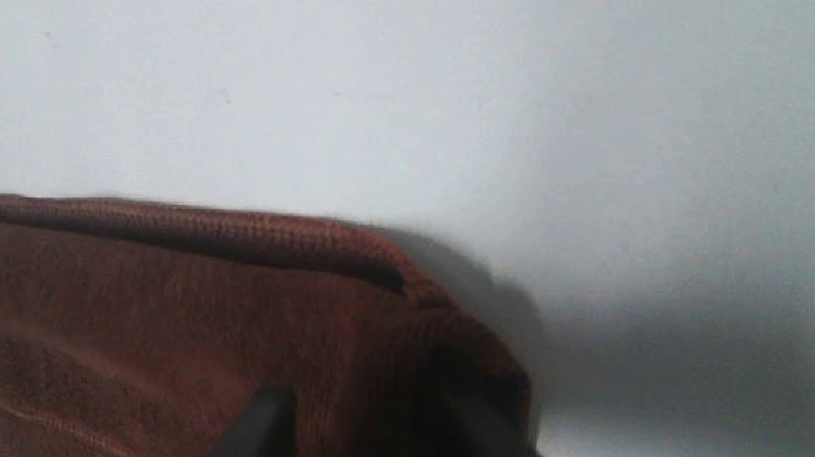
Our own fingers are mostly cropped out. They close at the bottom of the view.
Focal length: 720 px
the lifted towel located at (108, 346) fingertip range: 8.8 centimetres
